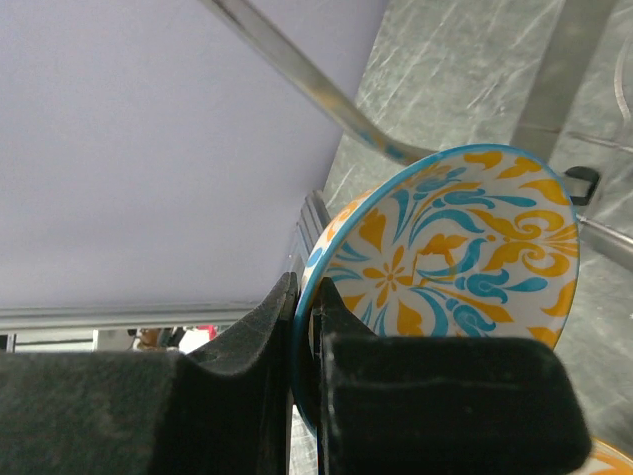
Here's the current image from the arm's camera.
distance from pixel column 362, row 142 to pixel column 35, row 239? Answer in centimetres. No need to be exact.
62 centimetres
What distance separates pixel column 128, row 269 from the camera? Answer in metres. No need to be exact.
0.69 metres
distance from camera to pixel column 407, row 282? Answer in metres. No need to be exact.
0.18 metres
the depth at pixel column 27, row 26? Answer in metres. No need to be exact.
0.42 metres
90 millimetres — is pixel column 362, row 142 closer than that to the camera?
No
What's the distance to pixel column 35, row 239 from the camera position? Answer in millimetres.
603 millimetres
